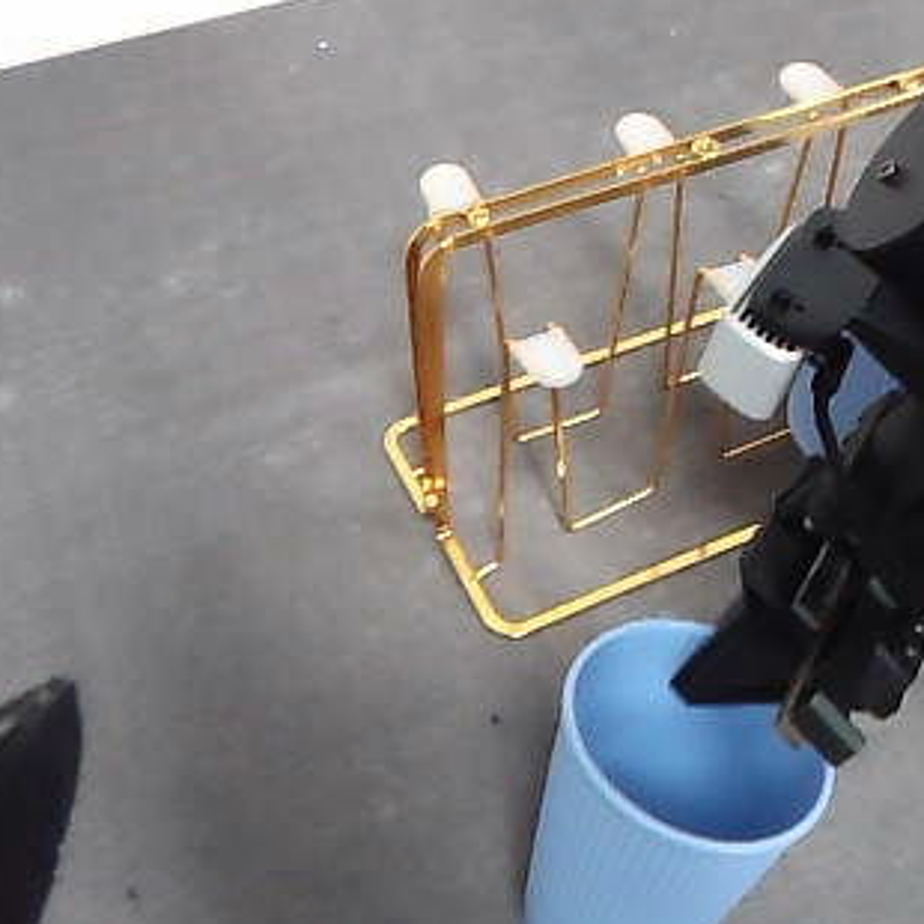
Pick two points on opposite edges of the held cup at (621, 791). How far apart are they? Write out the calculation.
Real size ≈ 7.2 cm
Edge pixels: (554, 727), (737, 902)
Size in pixels = sqrt((737 - 554)^2 + (902 - 727)^2) = 253 px
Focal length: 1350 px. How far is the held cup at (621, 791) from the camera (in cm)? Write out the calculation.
Distance from the camera = focal length * real size / size in pixels = 1350 * 7.2 / 253 = 38.4 cm
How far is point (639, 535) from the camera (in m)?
0.590
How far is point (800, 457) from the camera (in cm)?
61.7
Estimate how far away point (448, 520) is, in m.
0.583
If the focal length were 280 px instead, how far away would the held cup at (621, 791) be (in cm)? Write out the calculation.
Distance from the camera = focal length * real size / size in pixels = 280 * 7.2 / 253 = 8.0 cm
